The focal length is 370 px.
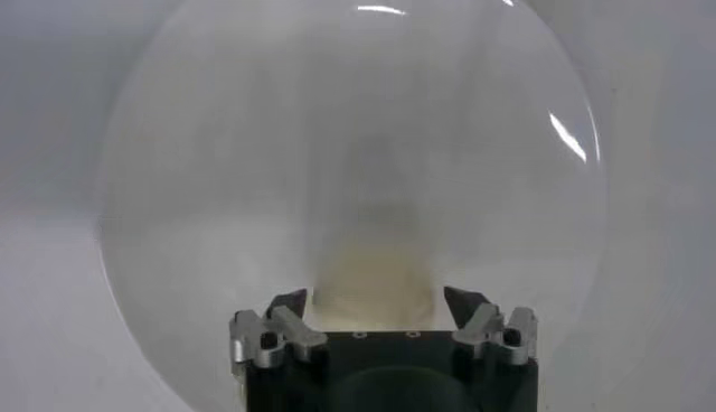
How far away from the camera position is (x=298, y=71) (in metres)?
0.218

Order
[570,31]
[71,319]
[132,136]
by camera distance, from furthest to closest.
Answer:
[570,31], [71,319], [132,136]

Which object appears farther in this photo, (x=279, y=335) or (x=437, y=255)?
(x=437, y=255)

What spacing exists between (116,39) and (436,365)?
0.241 m

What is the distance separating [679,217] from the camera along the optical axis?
0.291 m

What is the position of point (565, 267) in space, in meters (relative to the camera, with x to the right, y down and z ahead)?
(0.149, 0.039, 0.267)

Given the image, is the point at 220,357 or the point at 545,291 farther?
the point at 545,291

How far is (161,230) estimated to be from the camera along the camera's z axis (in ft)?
0.695

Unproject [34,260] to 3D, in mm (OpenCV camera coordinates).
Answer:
(-190, 28, 212)

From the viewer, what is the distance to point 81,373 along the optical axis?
0.223 m

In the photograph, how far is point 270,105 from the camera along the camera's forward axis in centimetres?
21.9

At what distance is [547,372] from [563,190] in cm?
14.1

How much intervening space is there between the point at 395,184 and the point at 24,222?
0.722 feet

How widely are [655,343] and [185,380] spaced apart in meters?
0.361

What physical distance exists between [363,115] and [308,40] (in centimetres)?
5.4

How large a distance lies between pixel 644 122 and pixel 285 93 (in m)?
0.267

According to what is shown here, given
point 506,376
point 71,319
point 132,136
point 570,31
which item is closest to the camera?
point 506,376

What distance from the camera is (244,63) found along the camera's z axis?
8.21 inches

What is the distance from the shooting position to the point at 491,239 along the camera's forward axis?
258mm

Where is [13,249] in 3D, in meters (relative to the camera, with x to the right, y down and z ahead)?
(-0.199, 0.021, 0.210)

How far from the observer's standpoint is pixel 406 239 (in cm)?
24.9

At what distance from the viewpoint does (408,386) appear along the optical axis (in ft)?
0.423

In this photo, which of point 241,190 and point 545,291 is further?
point 545,291
